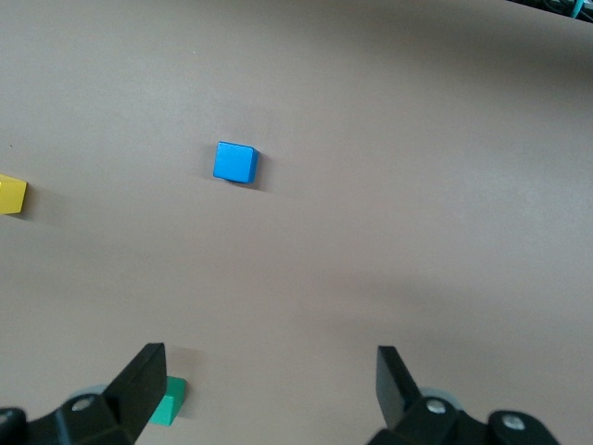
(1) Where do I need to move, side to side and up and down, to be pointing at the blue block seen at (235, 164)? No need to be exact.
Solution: 3 in left, 4 in up
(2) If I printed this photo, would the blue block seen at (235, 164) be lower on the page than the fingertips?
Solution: no
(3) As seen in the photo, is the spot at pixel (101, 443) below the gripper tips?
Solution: yes
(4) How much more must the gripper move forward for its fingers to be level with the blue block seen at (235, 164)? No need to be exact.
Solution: 13 in
